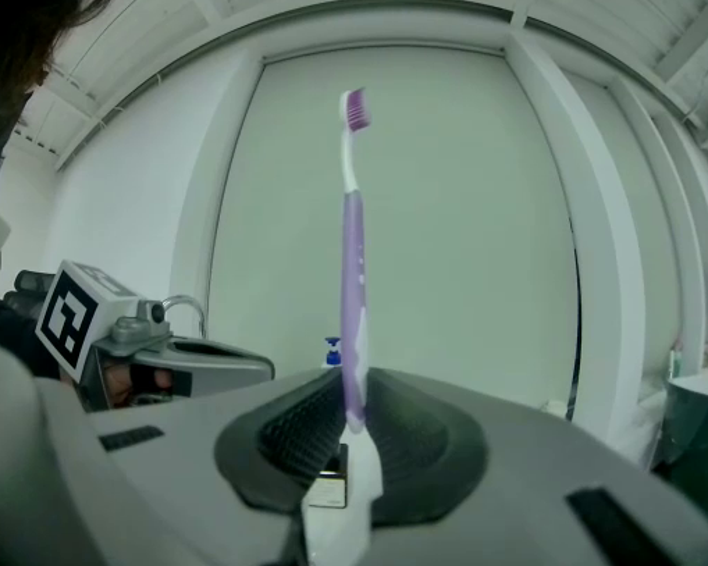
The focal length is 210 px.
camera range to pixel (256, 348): 71.3 centimetres
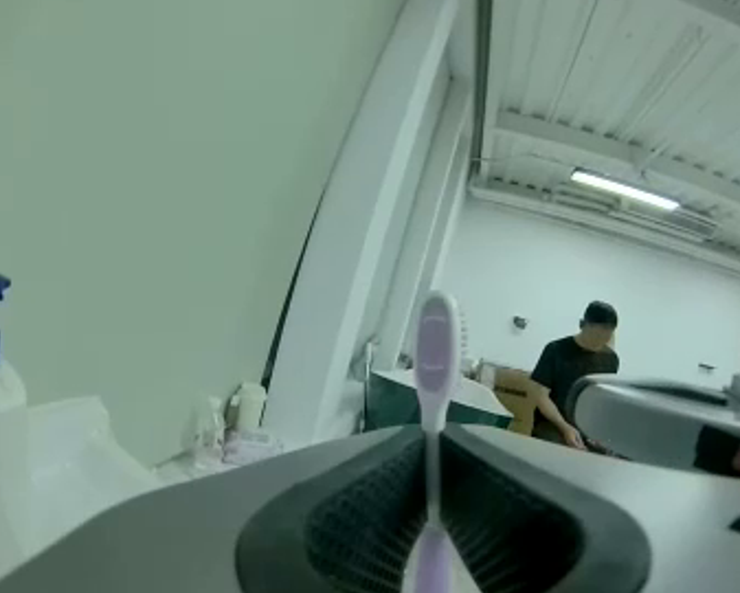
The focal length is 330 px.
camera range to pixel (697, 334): 297.6 centimetres
